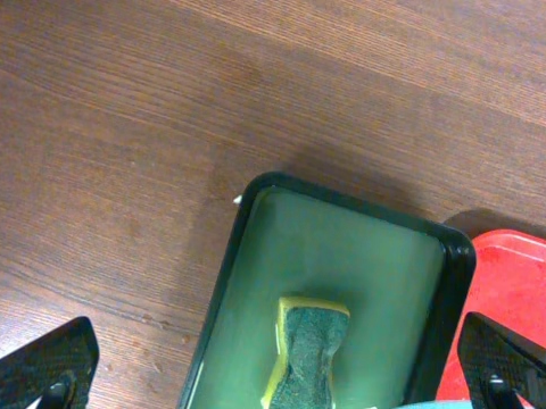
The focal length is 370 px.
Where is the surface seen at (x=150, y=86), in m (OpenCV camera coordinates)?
(-0.105, -0.101, 0.319)

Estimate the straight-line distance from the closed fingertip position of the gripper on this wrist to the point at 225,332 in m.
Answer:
0.229

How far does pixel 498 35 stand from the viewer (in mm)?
331

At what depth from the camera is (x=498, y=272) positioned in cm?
31.9

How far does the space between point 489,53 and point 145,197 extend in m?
0.334

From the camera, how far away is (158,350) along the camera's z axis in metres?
0.311

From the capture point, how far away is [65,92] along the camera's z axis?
12.47 inches

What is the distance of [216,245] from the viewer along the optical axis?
316 mm

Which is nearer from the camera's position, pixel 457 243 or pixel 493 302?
pixel 457 243

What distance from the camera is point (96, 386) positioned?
0.309 meters

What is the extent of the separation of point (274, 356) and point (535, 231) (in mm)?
258

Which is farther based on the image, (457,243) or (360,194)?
(360,194)

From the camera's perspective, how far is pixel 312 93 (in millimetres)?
323

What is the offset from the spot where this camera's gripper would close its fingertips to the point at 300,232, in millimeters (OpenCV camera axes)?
(22, -10, 218)

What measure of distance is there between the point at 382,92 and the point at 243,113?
0.124 meters

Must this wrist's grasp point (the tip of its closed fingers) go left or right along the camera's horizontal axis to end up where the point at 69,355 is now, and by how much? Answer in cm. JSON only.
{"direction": "left", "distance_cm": 4.8}

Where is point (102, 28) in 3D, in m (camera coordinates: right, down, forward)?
(-0.146, -0.152, 0.320)

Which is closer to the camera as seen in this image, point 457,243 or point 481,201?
point 457,243

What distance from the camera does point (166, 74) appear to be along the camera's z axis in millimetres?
320

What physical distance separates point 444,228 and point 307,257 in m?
0.111

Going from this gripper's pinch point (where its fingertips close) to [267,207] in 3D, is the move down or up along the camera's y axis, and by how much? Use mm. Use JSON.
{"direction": "up", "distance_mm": 32}

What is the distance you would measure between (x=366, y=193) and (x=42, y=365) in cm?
28.1

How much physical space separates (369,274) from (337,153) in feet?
0.353

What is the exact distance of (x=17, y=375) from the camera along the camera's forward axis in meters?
0.068

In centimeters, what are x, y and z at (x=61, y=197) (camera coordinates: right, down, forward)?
(-17.7, -0.6, 31.3)
